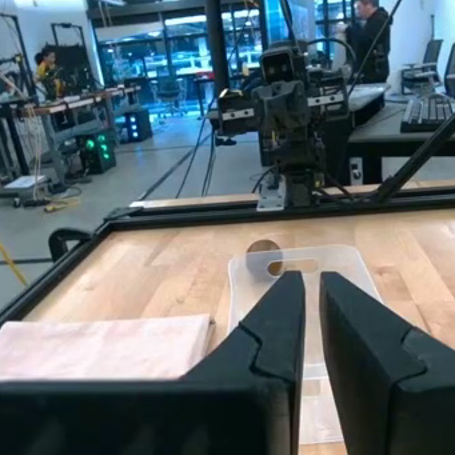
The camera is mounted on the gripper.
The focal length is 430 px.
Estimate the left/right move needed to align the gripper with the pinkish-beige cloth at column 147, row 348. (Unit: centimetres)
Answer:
The left-right offset of the pinkish-beige cloth at column 147, row 348 with respect to the end effector is 14.0 cm left.
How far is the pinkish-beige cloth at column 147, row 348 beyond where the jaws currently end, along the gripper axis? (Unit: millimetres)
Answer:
In the gripper's forward direction, the gap from the tips to the pinkish-beige cloth at column 147, row 348 measures 269 mm.
